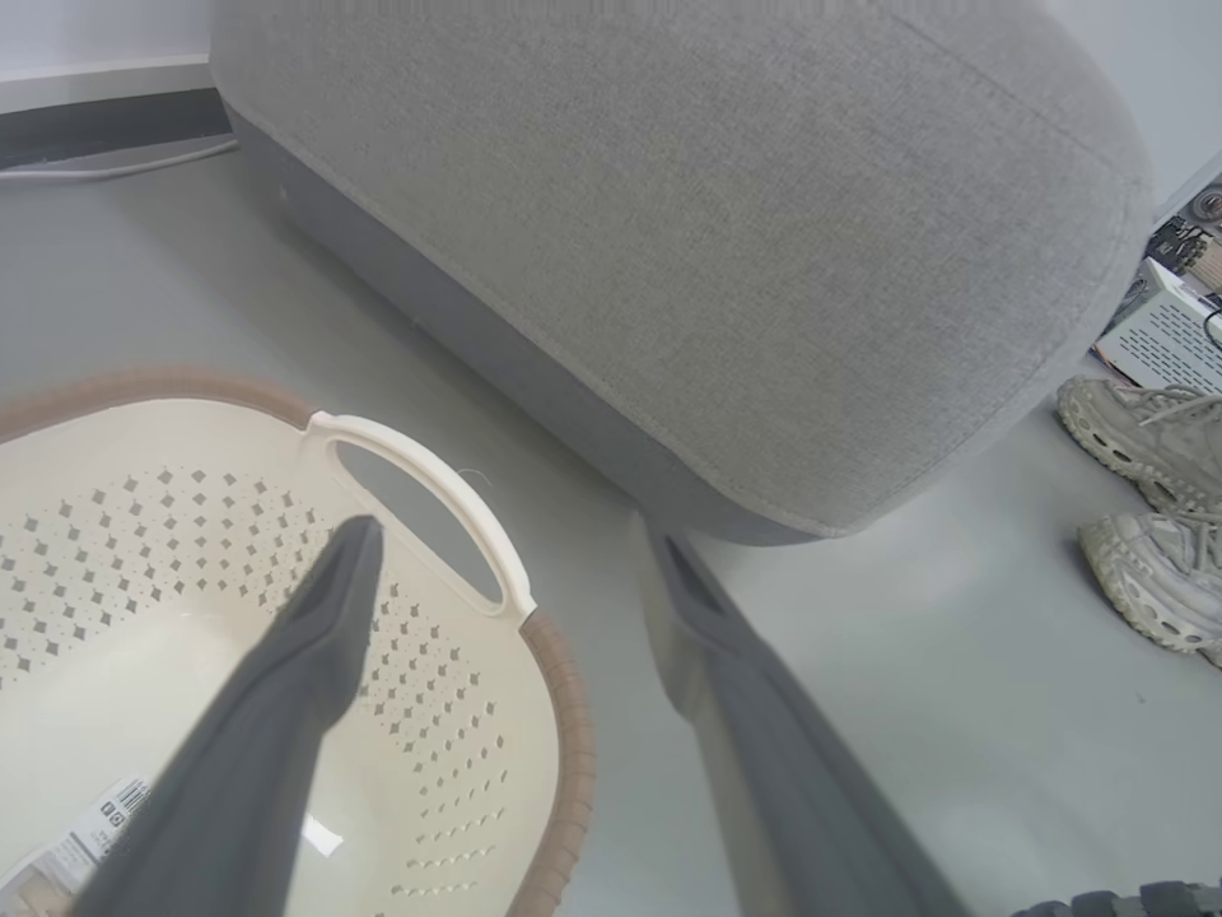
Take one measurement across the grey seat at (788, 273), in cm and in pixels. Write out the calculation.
Actual size ≈ 43.9 cm
Edges: (354, 273), (1129, 273)
Size in pixels = 1129 - 354 = 775 px
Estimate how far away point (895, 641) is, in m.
0.514
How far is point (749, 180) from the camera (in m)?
0.274
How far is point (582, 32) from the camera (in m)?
0.283
